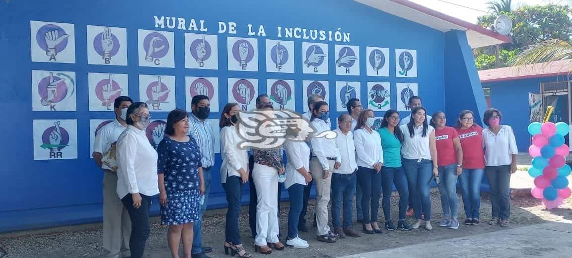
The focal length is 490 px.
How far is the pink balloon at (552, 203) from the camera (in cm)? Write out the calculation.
Endpoints: (542, 203), (564, 202)
Real size ≈ 34.5 cm
Apparent size = √((564 - 542)² + (203 - 202)²) = 22 px
Distance = focal length · real size / apparent size = 490 · 34.5 / 22 = 768.4 cm
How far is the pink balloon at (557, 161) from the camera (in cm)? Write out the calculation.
Endpoints: (548, 161), (565, 161)
Real size ≈ 26.5 cm
Apparent size = 565 - 548 = 17 px
Distance = focal length · real size / apparent size = 490 · 26.5 / 17 = 763.8 cm
